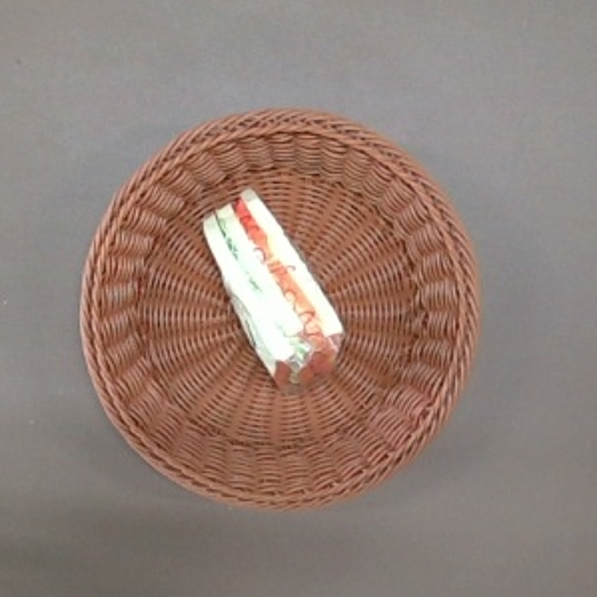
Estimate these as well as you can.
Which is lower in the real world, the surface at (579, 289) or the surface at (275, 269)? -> The surface at (579, 289)
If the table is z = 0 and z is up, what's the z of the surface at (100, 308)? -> Approximately 0.050 m
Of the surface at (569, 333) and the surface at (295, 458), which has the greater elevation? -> The surface at (295, 458)
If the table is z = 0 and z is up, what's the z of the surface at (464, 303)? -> Approximately 0.058 m
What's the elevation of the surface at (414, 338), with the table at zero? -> Approximately 0.018 m
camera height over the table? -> Approximately 0.626 m
